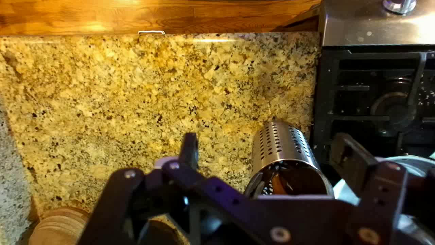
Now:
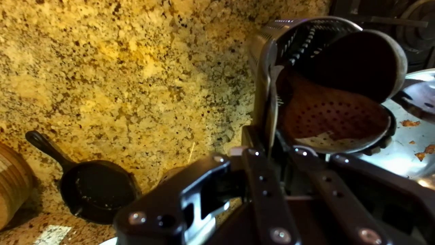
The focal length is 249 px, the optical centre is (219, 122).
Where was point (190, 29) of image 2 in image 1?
[211, 128]
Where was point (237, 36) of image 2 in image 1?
[245, 130]
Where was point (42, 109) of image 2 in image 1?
hidden
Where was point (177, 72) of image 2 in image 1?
[204, 157]
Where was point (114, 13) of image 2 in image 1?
[158, 122]
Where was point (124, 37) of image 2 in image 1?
[165, 136]
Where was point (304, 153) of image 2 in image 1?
on the gripper
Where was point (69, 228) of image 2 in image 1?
out of view
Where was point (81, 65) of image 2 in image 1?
[136, 155]
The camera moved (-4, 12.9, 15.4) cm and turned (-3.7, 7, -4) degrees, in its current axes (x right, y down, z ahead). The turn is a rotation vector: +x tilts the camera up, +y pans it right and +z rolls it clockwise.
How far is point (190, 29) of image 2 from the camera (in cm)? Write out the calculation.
Match in image 1: (211, 128)
Lens distortion: small
With the camera's turn undone = (211, 128) rotated by (3.7, -7, 4) degrees = (180, 110)
Parallax in y = 110 − 29 = 81 px
Pixels from centre = 110 − 122 = -12 px
Depth = (focal length × move down − pixels from centre × move ahead) ÷ parallax = (249 × 12.9 − (-12) × 15.4) ÷ 81 = (3212.1 − (-184.8)) ÷ 81 = 3396.9 ÷ 81 = 41.9 cm
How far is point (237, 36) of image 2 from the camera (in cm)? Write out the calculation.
Match in image 1: (245, 130)
Lens distortion: small
With the camera's turn undone = (245, 130) rotated by (3.7, -7, 4) degrees = (214, 115)
Parallax in y = 115 − 36 = 79 px
Pixels from centre = 115 − 122 = -7 px
Depth = (focal length × move down − pixels from centre × move ahead) ÷ parallax = (249 × 12.9 − (-7) × 15.4) ÷ 79 = (3212.1 − (-107.8)) ÷ 79 = 3319.9 ÷ 79 = 42.0 cm
